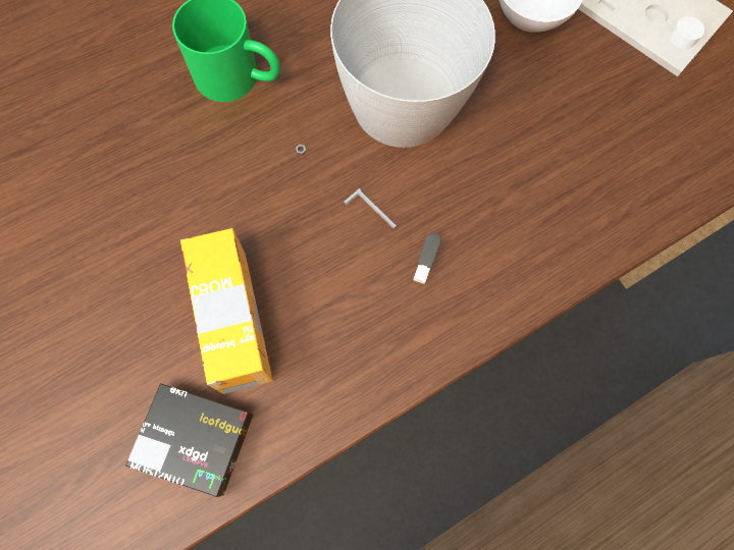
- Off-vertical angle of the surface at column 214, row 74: 1 degree
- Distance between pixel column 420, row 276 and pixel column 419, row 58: 0.251 meters
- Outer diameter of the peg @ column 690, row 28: 0.030 meters
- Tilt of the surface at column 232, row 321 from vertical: 90 degrees
